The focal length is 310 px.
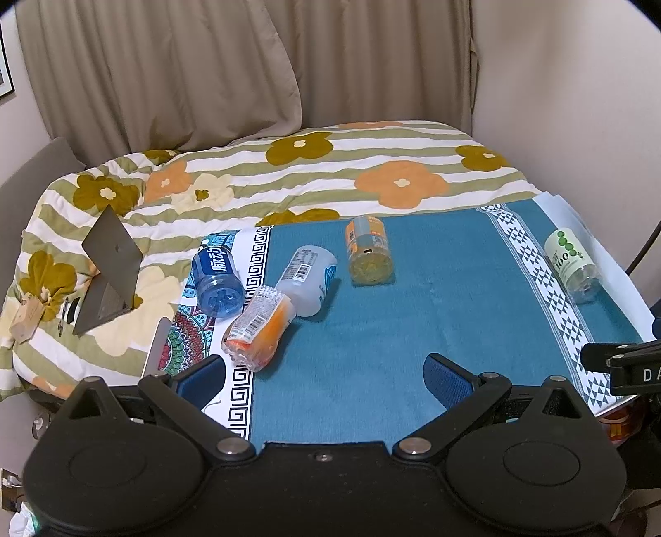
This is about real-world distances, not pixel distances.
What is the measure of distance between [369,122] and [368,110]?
139mm

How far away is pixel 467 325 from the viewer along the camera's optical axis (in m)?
0.36

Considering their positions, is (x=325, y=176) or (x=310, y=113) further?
(x=310, y=113)

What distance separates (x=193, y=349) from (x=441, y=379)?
0.34 metres

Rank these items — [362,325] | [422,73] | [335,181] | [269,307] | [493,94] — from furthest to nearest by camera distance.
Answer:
[422,73] > [493,94] > [335,181] > [362,325] > [269,307]

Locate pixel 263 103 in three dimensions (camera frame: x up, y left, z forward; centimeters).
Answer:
(84.3, 27.9, 121.7)

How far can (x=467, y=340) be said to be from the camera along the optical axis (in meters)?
0.34

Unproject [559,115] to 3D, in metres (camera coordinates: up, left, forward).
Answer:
(0.604, -0.829, 0.717)

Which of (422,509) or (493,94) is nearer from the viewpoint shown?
(422,509)

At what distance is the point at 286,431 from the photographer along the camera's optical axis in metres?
0.30

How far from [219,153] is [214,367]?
1270 millimetres

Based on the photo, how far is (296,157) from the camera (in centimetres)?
107.8

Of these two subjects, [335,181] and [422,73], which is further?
[422,73]

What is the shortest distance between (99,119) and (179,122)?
46.0cm

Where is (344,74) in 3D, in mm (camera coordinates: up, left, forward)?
(1009, -98, 1213)

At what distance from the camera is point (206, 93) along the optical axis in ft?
3.78

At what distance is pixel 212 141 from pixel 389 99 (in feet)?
3.03

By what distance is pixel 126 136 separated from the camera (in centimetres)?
123.9

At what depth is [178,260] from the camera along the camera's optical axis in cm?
79.3

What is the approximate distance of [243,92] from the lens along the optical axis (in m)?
1.17

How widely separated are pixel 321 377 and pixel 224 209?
77.8cm

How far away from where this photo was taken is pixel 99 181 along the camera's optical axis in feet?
3.31

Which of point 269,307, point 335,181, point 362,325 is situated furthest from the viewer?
point 335,181
